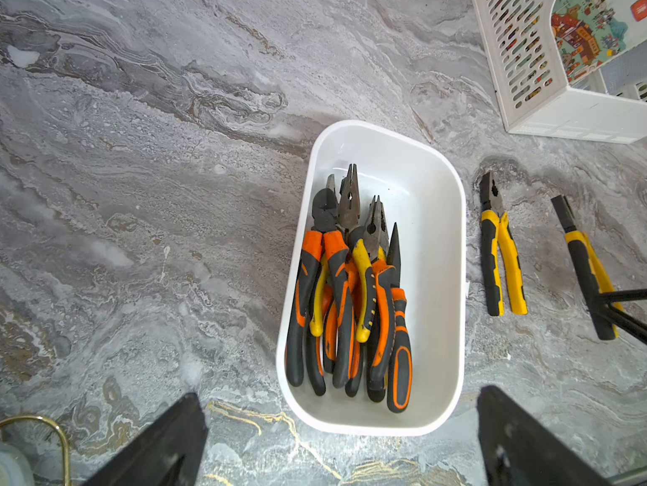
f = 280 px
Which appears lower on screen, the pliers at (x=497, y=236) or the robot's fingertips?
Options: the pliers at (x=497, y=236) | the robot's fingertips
the robot's fingertips

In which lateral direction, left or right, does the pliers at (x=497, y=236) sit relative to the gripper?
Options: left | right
right

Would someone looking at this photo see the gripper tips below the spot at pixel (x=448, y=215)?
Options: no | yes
yes

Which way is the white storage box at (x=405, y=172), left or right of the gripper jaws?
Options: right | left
right

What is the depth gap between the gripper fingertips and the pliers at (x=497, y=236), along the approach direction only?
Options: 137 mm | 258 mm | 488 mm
258 mm

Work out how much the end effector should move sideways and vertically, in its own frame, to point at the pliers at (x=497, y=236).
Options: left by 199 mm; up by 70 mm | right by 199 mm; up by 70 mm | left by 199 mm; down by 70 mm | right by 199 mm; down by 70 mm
right by 199 mm; down by 70 mm

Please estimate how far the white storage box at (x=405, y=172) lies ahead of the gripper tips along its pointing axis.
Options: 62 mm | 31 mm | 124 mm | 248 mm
248 mm

